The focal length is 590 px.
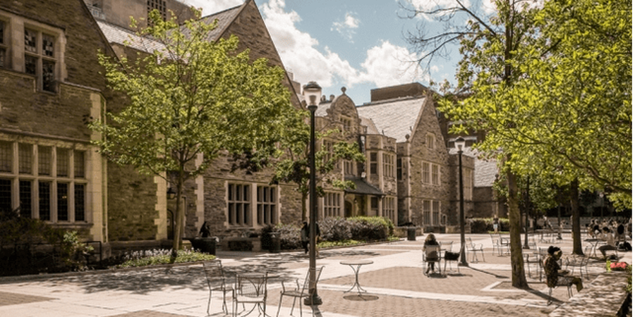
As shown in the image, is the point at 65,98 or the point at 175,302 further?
the point at 65,98

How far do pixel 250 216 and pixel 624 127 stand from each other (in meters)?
22.3

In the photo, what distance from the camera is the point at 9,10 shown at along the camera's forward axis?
17188 mm

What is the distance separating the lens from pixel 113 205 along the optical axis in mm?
21000

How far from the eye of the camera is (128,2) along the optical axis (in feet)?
119

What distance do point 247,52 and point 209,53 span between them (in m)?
1.69

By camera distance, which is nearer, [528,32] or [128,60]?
[528,32]

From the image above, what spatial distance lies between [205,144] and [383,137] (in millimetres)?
25459

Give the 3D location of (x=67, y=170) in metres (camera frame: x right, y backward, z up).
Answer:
(-7.78, -18.30, -0.36)

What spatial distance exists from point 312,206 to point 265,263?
9052mm

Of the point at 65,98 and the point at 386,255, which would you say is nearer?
the point at 65,98

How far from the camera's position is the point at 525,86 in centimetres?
997

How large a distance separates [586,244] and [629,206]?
64.7 feet

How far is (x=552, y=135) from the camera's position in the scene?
9.12 meters

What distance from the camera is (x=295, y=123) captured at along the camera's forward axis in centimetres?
2586

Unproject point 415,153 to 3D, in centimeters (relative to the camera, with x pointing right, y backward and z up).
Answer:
(781, -4706, 37)

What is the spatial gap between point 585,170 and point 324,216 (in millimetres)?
25612

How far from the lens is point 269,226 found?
26.9 meters

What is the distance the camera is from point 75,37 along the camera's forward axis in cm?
1973

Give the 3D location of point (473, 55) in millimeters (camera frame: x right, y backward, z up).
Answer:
(3796, -14359, 2522)

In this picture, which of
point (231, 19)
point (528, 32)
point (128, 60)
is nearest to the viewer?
point (528, 32)

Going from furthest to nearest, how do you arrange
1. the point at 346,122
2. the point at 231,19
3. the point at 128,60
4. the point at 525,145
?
the point at 346,122 → the point at 231,19 → the point at 128,60 → the point at 525,145

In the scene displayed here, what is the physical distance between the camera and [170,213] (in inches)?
1029
